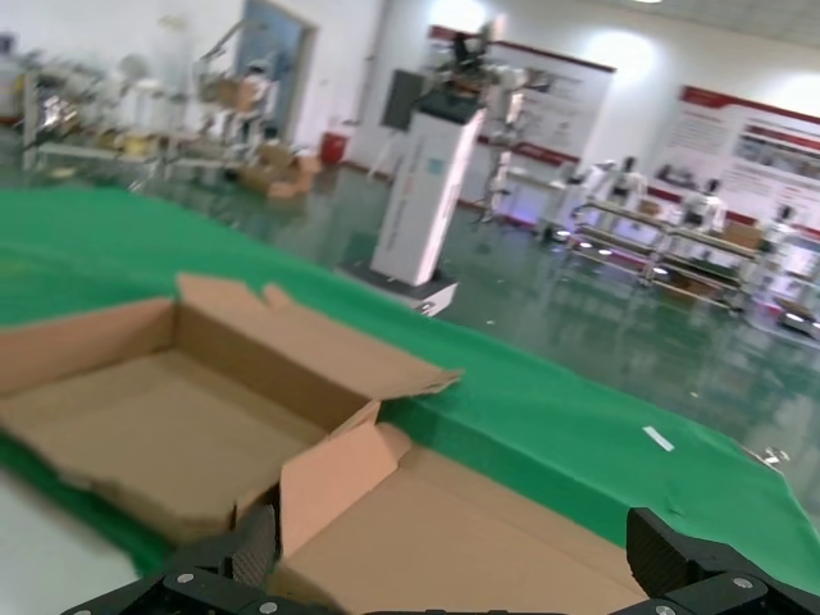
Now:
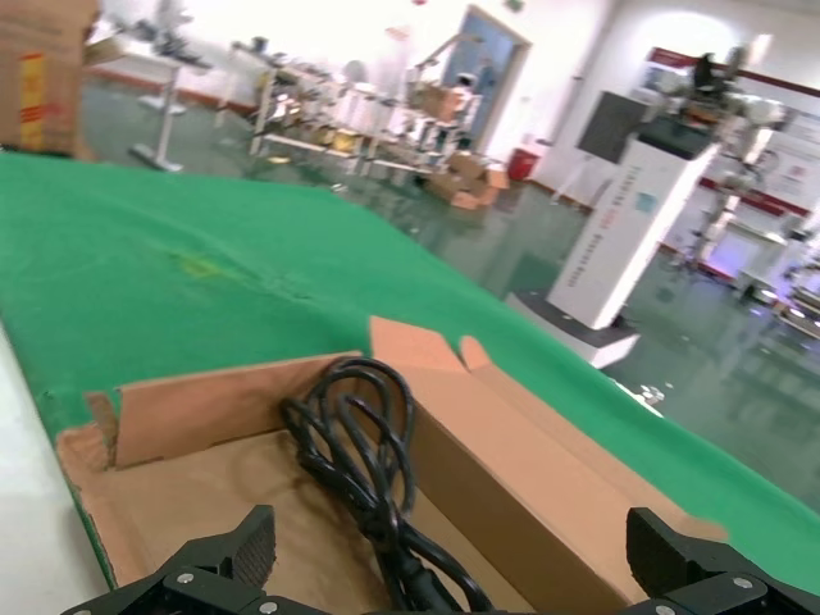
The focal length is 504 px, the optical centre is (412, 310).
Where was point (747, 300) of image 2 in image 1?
[548, 241]
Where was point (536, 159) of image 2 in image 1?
[346, 140]
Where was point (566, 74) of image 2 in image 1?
[359, 56]
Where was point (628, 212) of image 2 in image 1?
[423, 176]
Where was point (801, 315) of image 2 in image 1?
[588, 246]
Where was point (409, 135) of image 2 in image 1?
[210, 130]
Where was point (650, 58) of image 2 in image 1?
[430, 35]
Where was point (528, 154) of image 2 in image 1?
[337, 136]
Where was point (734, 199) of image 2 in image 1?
[507, 154]
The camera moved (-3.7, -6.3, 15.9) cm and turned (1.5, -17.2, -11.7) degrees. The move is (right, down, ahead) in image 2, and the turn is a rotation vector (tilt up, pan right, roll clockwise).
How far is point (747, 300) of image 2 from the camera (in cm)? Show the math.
Match in image 1: (548, 241)
Lens distortion: small
Without the rotation = (548, 241) rotated by (-1.5, 17.2, 11.7) degrees = (741, 295)
Shift in x = 741 − 747 = -6 px, too small to triangulate
Depth by eye ≈ 524.0 cm
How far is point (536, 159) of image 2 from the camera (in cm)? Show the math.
Match in image 1: (346, 140)
Lens distortion: small
Without the rotation = (346, 140) rotated by (-1.5, 17.2, 11.7) degrees = (532, 158)
Shift in x = 532 − 536 = -4 px, too small to triangulate
Depth by eye ≈ 664.4 cm
